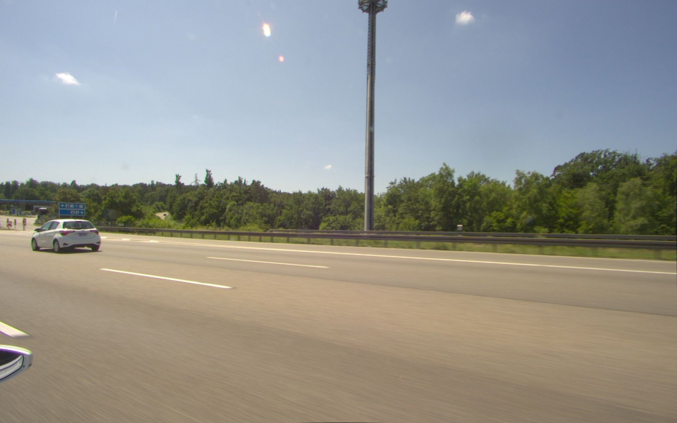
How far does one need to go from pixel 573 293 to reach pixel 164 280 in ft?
29.8

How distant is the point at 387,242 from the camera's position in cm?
2412

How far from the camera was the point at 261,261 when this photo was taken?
1234 centimetres

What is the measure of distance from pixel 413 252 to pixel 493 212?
3711 centimetres

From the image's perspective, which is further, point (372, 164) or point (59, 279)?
point (372, 164)

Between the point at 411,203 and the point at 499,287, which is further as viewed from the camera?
the point at 411,203

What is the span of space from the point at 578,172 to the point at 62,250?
80.0 metres

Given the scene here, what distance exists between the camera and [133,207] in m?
57.6

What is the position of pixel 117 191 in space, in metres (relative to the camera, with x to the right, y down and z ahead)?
(-37.77, -4.41, 59.20)

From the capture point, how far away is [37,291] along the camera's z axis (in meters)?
7.16

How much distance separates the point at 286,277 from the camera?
882 cm

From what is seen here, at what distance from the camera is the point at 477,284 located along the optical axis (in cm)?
785

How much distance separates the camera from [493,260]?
42.3ft

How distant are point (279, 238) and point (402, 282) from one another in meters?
19.0

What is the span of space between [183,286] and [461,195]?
51.0 meters

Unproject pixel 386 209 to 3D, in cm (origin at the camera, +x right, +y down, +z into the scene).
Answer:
(746, -123, 5386)

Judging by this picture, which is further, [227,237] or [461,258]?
[227,237]

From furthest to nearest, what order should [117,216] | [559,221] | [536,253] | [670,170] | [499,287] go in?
[670,170] → [117,216] → [559,221] → [536,253] → [499,287]

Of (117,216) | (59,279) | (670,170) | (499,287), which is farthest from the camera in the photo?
(670,170)

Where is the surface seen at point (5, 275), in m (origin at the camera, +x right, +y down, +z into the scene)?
(-8.95, 1.48, 9.28)

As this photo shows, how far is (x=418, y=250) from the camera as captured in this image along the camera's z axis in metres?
18.2

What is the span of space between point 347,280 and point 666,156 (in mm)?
93920

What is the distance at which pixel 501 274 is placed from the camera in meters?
9.42
